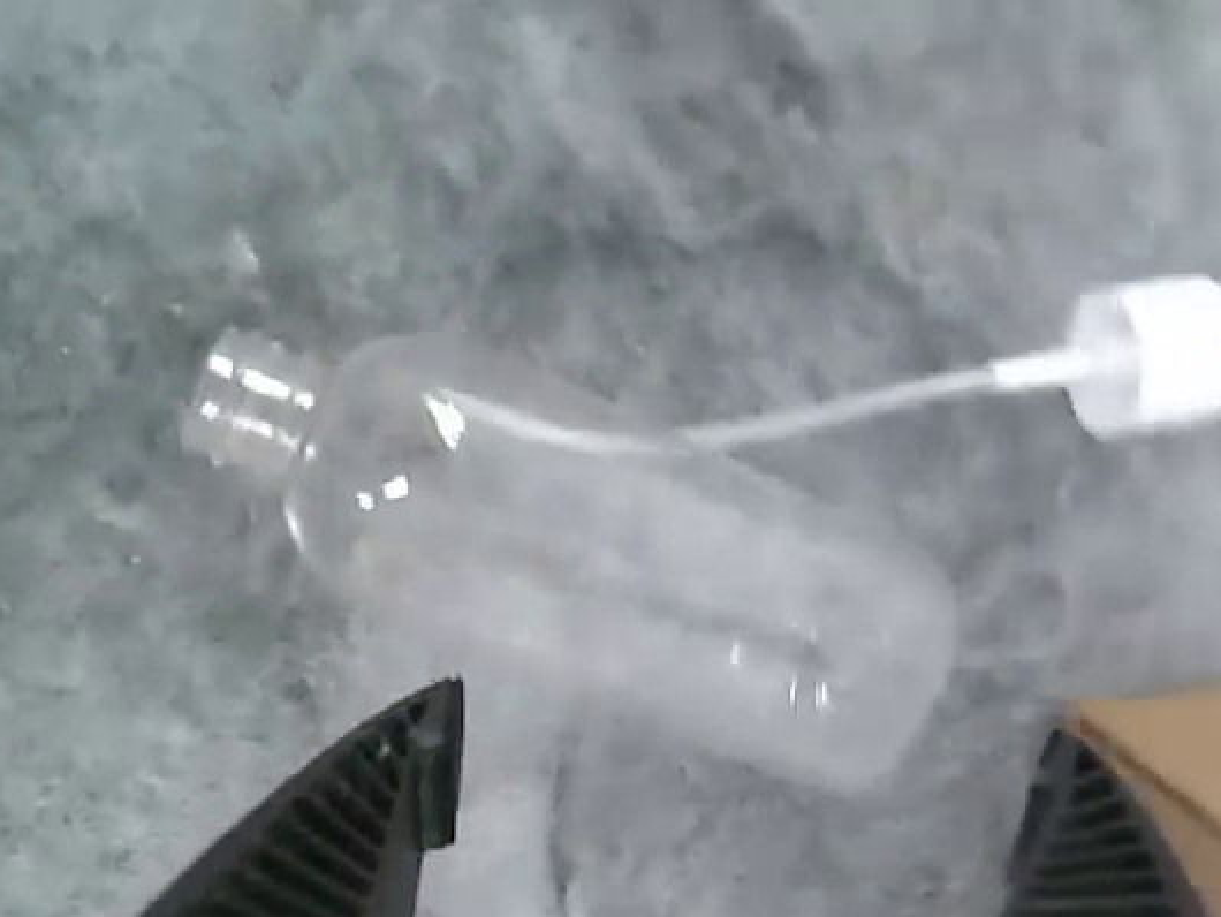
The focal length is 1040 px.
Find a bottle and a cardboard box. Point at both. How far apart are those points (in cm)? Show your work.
Bottle: pixel (680, 588), depth ≈ 17.8 cm
Cardboard box: pixel (1212, 754), depth ≈ 17.7 cm
Difference across the image ≈ 9.4 cm
Depth difference = 17.8 − 17.7 = 0.1 cm
Total distance = √(difference across the image² + depth difference²) = √(9.4² + 0.1²) = 9.4 cm
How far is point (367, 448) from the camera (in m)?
0.17
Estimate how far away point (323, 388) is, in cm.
16.1
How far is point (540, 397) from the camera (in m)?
0.17
